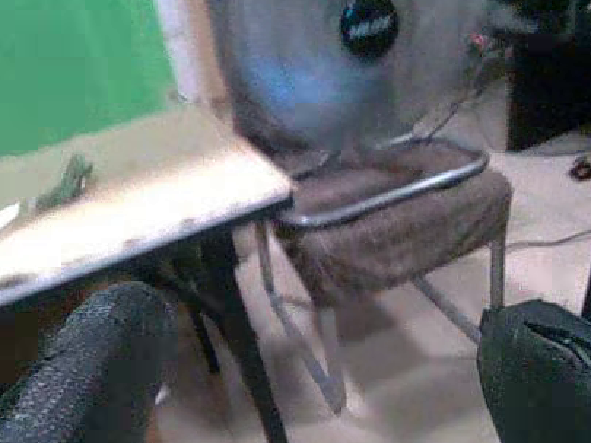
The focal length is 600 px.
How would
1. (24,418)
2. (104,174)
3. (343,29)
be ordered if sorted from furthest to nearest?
(343,29), (104,174), (24,418)

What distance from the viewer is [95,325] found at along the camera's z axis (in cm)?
8.1

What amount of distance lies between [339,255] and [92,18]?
488mm

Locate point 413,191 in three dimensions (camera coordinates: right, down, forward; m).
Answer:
(0.194, -0.048, 1.000)

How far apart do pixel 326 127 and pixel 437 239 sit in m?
0.26

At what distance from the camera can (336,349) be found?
1061mm

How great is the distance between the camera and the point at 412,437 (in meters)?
1.04

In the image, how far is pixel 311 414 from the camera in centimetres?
112.6

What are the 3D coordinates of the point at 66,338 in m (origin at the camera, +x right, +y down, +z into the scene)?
(-0.031, 0.016, 0.078)

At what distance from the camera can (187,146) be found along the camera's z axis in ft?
2.03

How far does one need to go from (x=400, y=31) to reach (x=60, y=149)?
51.5 cm

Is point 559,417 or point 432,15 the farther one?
point 432,15

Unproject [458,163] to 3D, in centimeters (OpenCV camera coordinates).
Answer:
(28.3, -9.9, 105.7)

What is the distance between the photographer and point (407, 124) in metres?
1.01

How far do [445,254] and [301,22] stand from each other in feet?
1.45

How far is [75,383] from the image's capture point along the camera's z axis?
0.220 feet

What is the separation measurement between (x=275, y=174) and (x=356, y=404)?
737 millimetres

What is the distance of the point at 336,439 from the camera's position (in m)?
1.06

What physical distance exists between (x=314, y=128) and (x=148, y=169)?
42.3 cm

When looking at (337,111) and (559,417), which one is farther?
(337,111)

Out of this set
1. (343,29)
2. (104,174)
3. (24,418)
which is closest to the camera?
(24,418)

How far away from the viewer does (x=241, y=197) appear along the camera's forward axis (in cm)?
49.1

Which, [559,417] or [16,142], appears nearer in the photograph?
[559,417]
